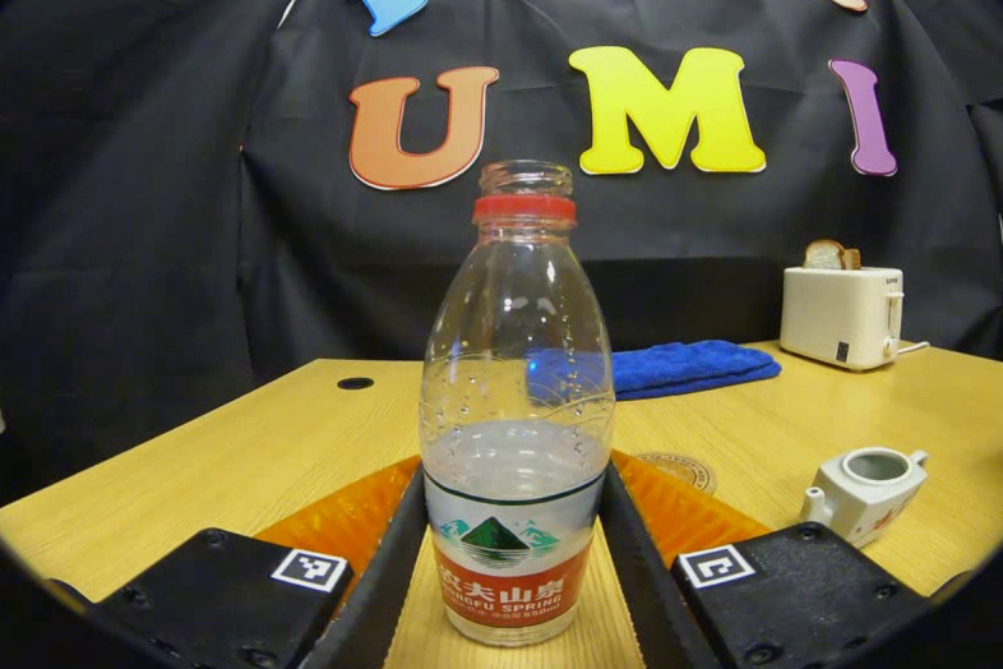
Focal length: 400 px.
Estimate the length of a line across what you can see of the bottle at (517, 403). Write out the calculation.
Physical span ≈ 5.0 cm
Opposite edges: (421, 403), (613, 403)
Span in pixels = 613 − 421 = 192 px
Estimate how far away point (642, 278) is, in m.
0.612
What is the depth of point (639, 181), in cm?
61.0
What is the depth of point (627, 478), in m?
0.109
